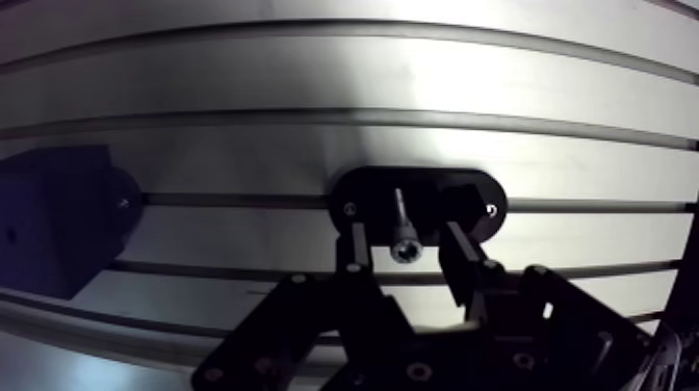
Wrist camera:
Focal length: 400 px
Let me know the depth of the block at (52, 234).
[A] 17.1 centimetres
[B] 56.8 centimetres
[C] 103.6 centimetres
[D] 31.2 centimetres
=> [A] 17.1 centimetres
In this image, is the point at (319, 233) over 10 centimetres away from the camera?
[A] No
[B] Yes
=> [B] Yes
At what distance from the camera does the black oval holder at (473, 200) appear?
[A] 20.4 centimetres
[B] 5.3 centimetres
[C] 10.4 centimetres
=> [A] 20.4 centimetres
